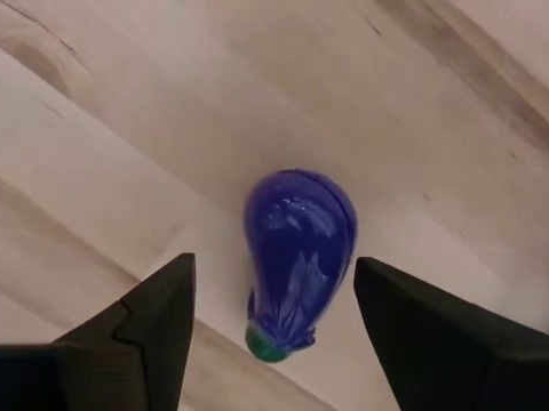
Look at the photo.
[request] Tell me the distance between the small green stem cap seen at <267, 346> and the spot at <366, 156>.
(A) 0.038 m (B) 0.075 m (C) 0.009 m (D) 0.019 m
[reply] B
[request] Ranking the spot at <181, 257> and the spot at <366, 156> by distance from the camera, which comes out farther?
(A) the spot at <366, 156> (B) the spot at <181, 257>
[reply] A
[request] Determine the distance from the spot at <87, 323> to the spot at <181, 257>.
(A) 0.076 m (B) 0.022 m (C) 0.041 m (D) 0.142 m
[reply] C
